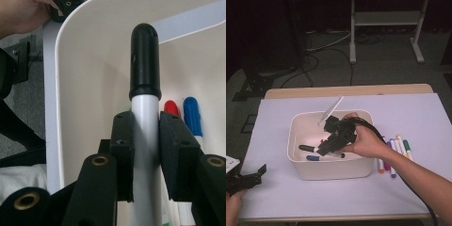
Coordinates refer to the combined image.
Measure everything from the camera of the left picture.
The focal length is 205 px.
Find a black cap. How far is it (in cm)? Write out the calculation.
Location: (144, 60)
Edges: (131, 62), (158, 62)
Apparent span = 158 - 131 = 27 px
Physical span: about 1.5 cm
Distance = focal length * physical span / apparent span = 205 * 1.5 / 27 = 11.4 cm
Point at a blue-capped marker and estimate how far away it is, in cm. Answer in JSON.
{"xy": [192, 115], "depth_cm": 21.9}
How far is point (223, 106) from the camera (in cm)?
22.8
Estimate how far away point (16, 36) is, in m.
1.390
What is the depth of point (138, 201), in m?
0.086
